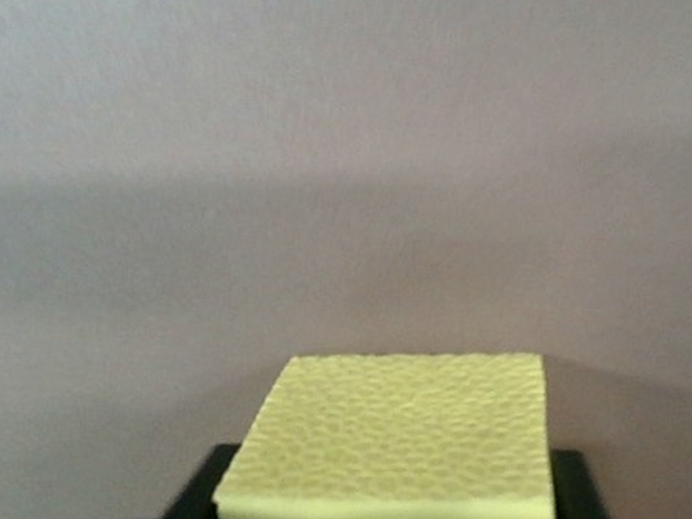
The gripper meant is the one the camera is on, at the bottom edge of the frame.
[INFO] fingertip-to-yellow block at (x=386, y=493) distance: 4.1 cm
